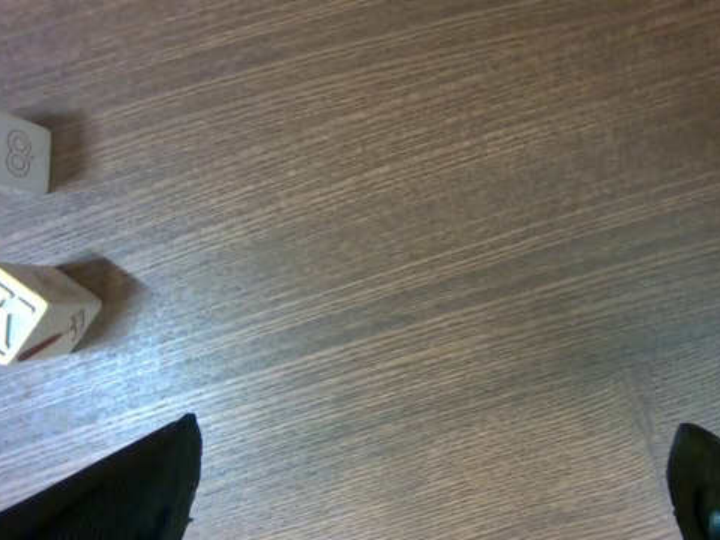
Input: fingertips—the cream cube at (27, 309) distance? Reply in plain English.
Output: From the fingertips, the distance to the cream cube at (27, 309) comes to 18.1 cm.
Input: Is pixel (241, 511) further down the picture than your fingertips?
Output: Yes.
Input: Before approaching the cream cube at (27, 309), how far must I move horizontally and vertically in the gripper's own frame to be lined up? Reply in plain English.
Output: Aligning the claw with the cream cube at (27, 309) in the gripper's own frame takes 15.7 cm left and 2.0 cm down.
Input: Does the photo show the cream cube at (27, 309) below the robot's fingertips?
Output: No.
